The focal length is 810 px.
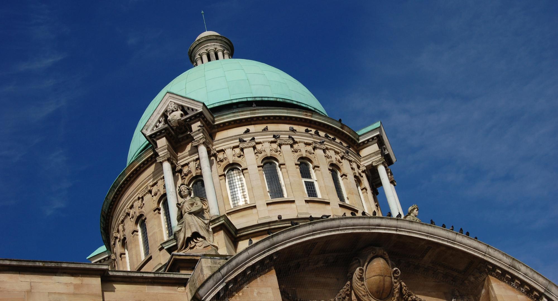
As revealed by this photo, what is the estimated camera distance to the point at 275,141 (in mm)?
40750

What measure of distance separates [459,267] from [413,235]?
2.26m

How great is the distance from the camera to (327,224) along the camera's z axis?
2597 cm

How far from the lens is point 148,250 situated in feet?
132

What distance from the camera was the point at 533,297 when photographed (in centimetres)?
2709

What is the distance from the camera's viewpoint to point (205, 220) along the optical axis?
26703 millimetres

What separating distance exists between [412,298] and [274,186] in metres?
13.8

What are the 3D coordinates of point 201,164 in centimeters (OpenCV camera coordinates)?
(-370, 64, 3841)

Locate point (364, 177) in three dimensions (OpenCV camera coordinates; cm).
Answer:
(459, 147, 4331)

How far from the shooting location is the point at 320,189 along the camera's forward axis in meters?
39.8

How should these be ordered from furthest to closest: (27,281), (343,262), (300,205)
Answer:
(300,205), (343,262), (27,281)

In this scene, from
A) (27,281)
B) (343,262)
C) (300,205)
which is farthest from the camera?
(300,205)

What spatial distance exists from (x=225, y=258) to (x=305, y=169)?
55.2 feet

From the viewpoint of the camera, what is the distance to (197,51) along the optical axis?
51250 millimetres

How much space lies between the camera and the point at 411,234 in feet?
89.1

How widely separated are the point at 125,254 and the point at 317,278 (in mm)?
18001

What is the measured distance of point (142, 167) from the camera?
41.6 metres

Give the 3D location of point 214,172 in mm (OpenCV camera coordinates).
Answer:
(-3112, 1078, 39375)

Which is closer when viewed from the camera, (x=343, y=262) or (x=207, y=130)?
(x=343, y=262)

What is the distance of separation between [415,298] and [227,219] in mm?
9850

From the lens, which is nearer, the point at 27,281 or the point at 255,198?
the point at 27,281

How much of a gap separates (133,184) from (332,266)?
719 inches
